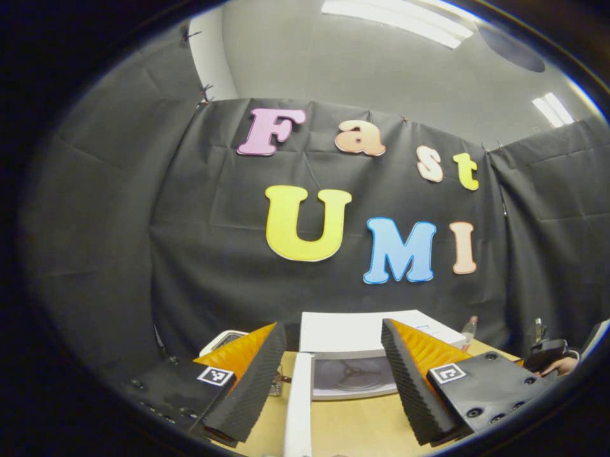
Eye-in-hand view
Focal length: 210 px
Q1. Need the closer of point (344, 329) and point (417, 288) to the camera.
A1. Point (344, 329)

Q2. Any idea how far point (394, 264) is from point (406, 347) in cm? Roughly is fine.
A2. 79 cm

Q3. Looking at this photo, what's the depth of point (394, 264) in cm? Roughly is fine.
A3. 80 cm

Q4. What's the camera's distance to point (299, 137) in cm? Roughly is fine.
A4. 90 cm

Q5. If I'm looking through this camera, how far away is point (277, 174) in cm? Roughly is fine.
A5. 85 cm

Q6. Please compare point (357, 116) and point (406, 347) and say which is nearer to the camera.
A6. Point (406, 347)

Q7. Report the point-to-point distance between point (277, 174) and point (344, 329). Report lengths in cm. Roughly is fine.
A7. 72 cm

